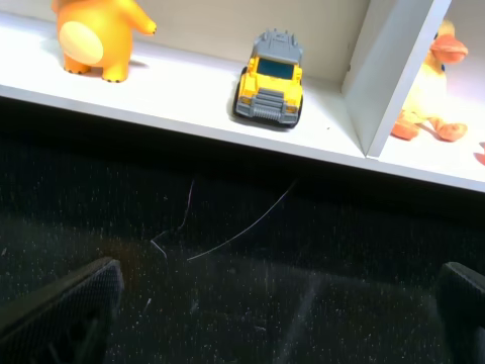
1. An arm moving in from the image's right side grabs the first object it reaches horizontally. Which is it, the yellow plush duck at pixel [425, 101] or the shelved yellow truck at pixel [269, 97]?
(A) the yellow plush duck (B) the shelved yellow truck
(A)
2. Which direction word would guide someone correctly about where the yellow plush duck at pixel [425, 101] is relative to the shelved yellow truck at pixel [269, 97], left or right?
(A) left (B) right
(B)
